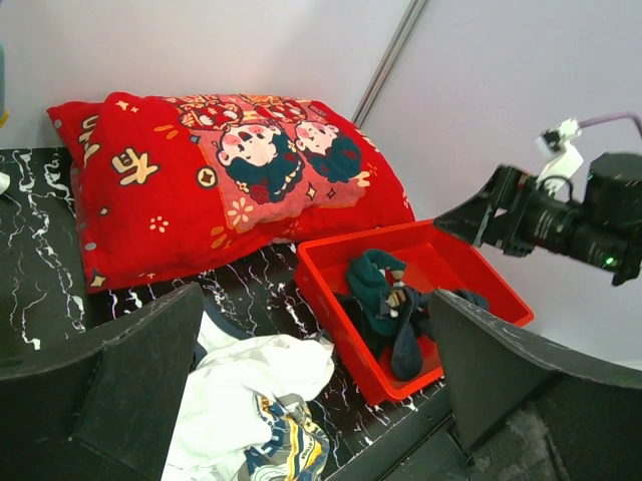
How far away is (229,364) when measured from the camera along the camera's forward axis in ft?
1.56

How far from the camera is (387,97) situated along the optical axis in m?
1.06

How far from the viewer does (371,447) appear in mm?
554

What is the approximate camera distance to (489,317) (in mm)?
108

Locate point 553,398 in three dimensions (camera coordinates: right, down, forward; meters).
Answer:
(0.042, 0.028, 0.071)

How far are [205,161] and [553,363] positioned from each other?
582 millimetres

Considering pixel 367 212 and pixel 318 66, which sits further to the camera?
pixel 318 66

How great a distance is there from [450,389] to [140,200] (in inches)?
20.05

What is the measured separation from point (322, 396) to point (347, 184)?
1.282 ft

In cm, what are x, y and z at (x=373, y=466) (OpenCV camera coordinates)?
(7.1, 30.9, 53.8)

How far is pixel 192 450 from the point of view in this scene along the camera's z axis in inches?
16.01

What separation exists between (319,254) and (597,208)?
0.42 metres

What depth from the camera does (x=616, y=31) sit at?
679 millimetres

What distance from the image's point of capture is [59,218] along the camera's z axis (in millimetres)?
605

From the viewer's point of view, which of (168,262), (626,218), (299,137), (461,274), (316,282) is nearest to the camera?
(626,218)

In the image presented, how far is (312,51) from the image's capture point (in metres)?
0.87

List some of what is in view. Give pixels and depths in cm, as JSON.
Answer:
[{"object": "pillow", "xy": [150, 200], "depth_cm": 53.5}]

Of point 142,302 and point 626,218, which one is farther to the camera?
point 142,302
